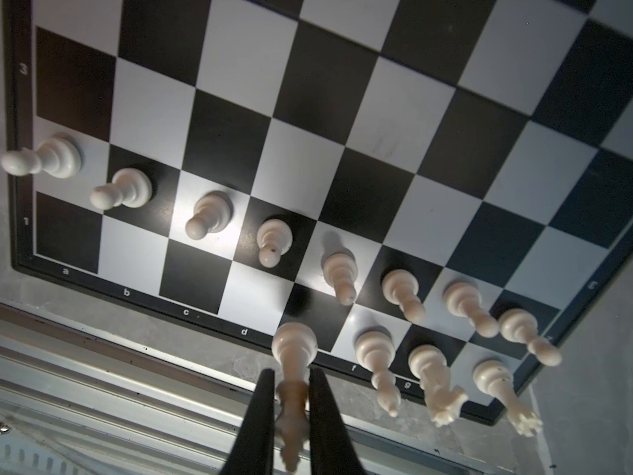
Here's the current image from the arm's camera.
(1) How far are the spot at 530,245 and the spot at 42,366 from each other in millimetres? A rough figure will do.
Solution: 304
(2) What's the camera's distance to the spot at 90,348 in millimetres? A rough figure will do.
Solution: 179
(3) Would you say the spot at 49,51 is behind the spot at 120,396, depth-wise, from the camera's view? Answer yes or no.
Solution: No
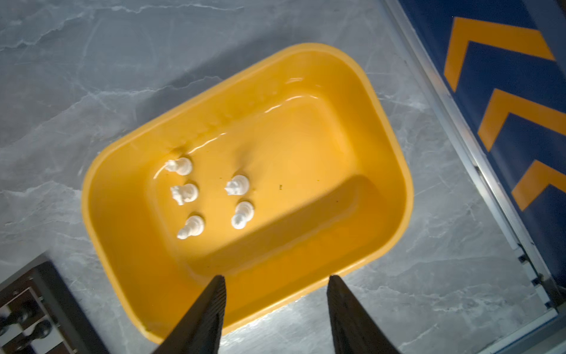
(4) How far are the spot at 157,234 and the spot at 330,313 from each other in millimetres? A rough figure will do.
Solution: 192
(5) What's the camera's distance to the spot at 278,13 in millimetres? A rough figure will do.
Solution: 211
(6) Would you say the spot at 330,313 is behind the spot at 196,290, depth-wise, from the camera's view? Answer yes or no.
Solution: No
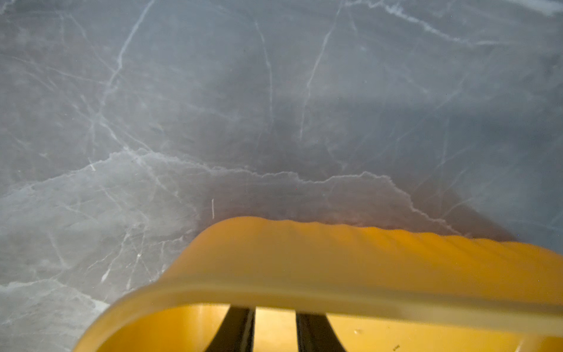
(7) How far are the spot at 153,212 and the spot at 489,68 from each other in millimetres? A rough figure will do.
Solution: 192
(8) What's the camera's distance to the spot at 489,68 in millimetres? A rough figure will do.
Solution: 100
